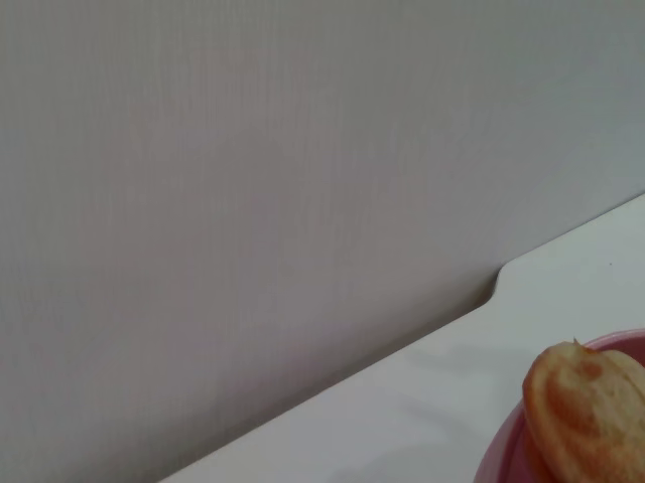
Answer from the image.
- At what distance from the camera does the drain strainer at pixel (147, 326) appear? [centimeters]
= Drain strainer not visible
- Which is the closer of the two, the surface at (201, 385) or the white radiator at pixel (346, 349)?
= Can't see any white radiator
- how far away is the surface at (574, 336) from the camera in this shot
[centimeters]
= 44
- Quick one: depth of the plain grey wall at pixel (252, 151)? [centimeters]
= 27
